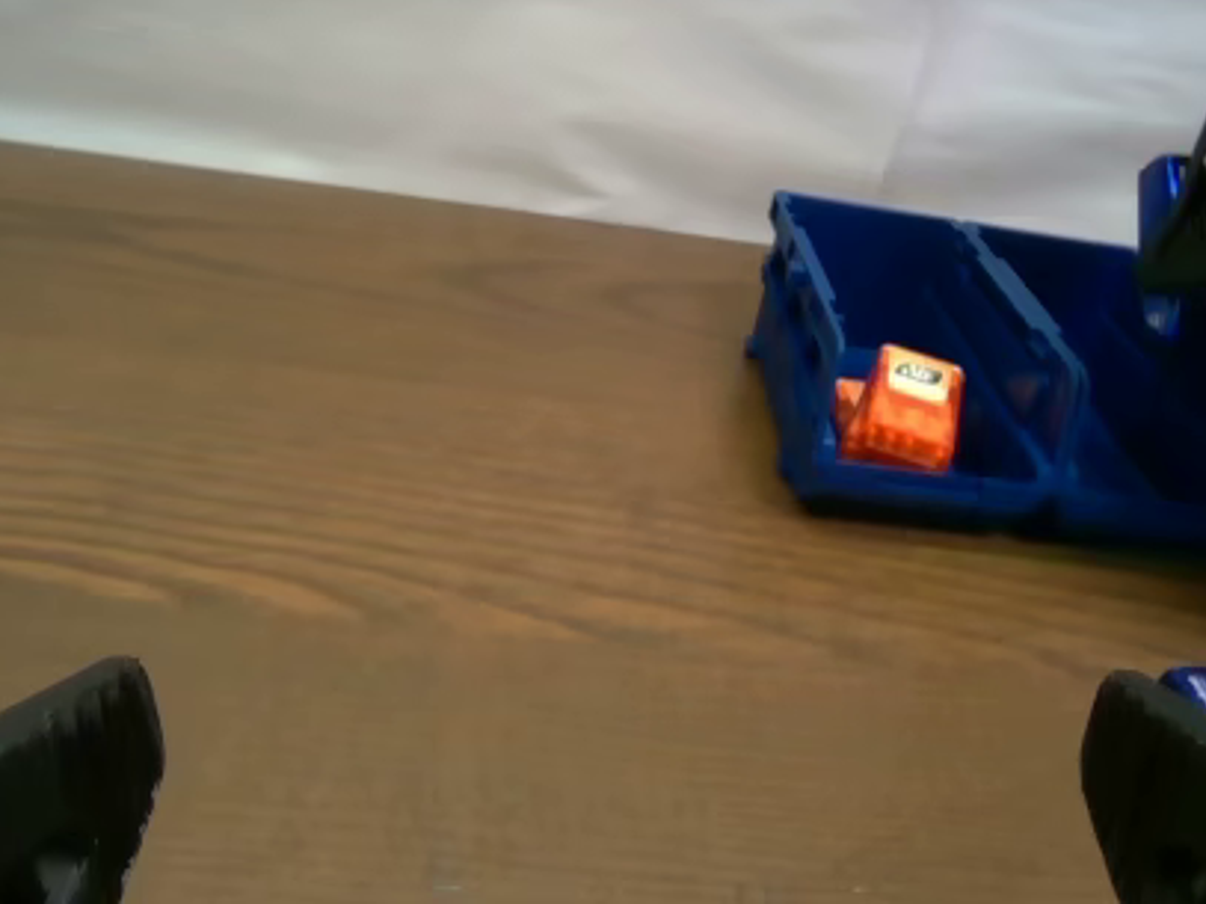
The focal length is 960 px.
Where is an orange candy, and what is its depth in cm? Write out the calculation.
Pixel: (902, 431)
Edges: (861, 400), (957, 419)
Apparent span = √((957 − 861)² + (419 − 400)²) = 98 px
Real span ≈ 3.9 cm
Distance = focal length × real span ÷ apparent span = 960 × 3.9 ÷ 98 = 38.2 cm
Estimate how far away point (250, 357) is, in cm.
43.3
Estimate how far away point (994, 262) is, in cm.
44.1
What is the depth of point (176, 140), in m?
0.58
